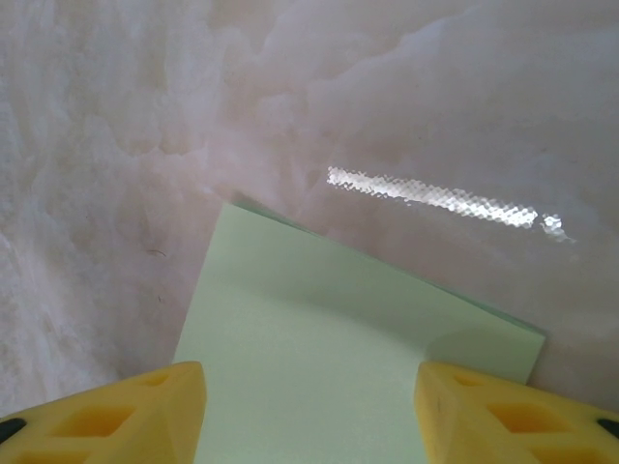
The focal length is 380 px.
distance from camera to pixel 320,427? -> 115 millimetres
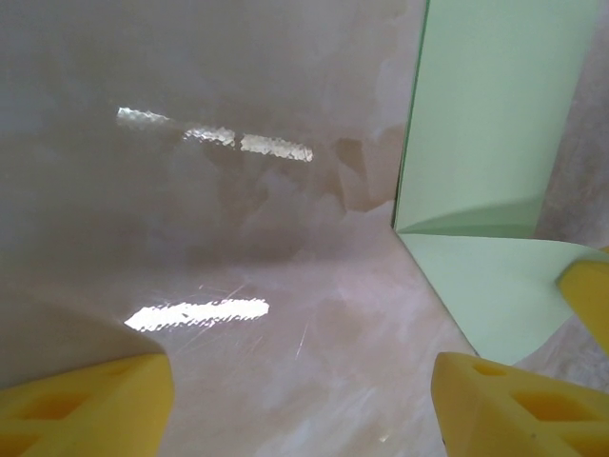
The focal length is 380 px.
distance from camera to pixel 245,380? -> 107 millimetres
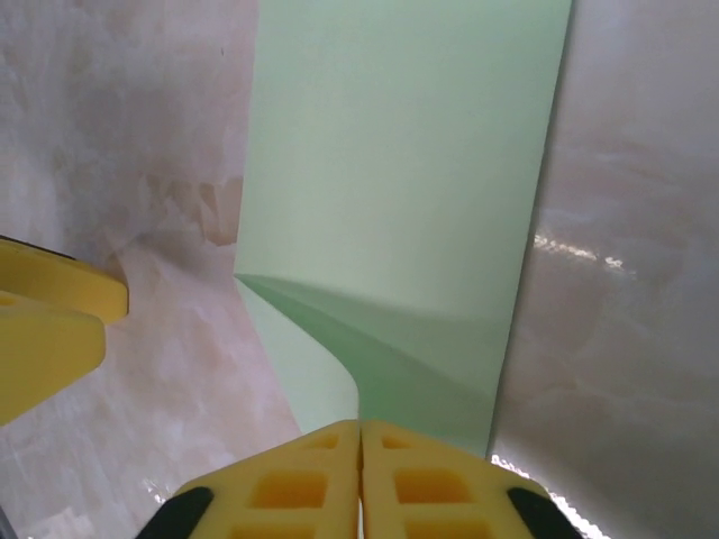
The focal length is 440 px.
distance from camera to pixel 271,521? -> 57 millimetres
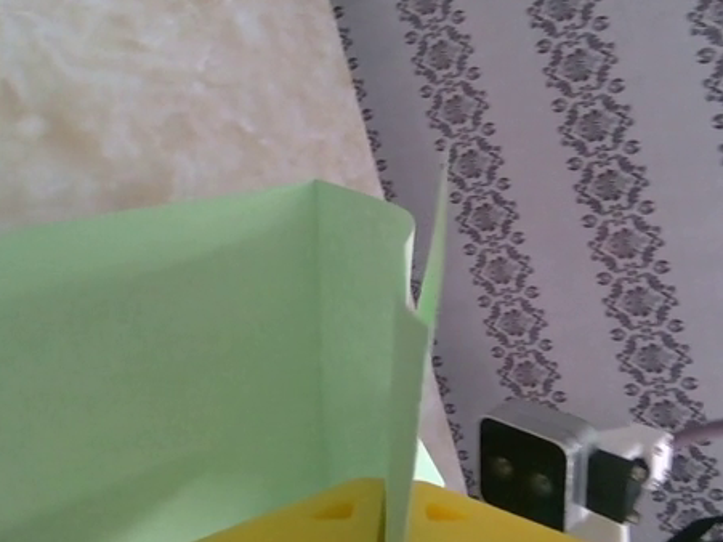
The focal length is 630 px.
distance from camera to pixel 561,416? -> 221 millimetres
